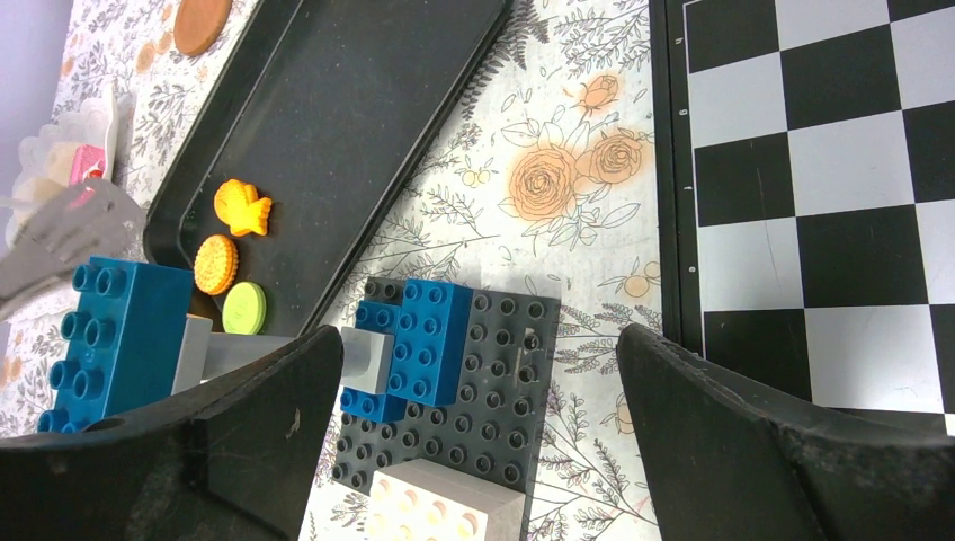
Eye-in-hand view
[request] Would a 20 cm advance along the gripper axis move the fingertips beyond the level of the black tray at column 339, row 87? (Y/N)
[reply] N
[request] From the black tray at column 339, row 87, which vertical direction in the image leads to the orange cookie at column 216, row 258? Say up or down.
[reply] down
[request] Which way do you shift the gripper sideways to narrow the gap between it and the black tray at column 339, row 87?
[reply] left
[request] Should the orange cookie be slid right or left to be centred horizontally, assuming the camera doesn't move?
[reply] right
